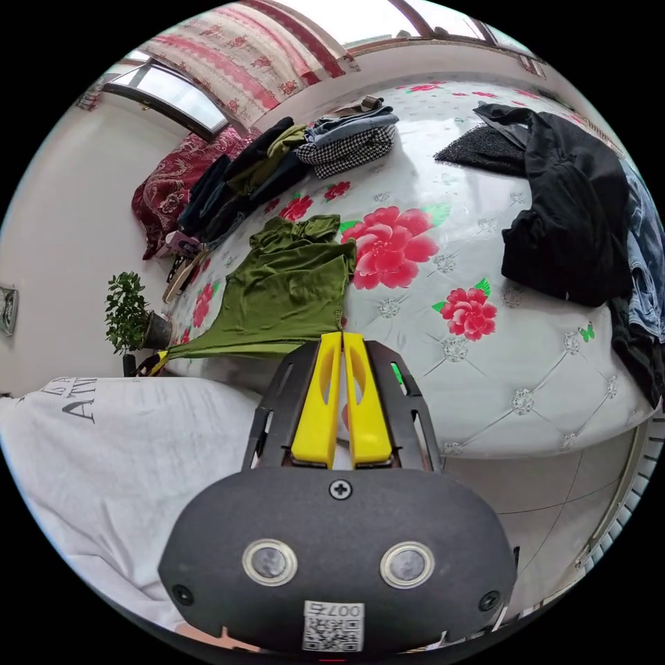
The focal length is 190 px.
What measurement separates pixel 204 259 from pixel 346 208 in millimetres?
902

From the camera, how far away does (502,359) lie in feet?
0.639

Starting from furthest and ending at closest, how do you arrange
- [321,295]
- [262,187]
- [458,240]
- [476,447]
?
[262,187], [321,295], [458,240], [476,447]

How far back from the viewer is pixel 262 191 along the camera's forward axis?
611mm

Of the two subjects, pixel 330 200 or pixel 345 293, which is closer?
pixel 345 293

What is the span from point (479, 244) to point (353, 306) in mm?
240

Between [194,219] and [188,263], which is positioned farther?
[188,263]

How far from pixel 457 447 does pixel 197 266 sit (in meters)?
1.321

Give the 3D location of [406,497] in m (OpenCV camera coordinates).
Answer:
(0.020, 0.043, 0.041)

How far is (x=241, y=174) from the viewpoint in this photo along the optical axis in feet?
1.646

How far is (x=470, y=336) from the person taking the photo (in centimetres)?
22.4

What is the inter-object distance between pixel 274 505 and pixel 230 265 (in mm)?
804

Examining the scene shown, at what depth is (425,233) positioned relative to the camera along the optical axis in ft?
0.951

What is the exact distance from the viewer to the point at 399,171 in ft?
1.172

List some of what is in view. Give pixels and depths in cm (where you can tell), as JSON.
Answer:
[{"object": "vest", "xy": [287, 287], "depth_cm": 40.6}, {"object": "potted plant", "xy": [128, 315]}]

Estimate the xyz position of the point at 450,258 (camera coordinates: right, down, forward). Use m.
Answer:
(0.186, -0.128, 0.259)

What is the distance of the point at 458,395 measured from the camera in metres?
0.216

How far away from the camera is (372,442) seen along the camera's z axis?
62 millimetres
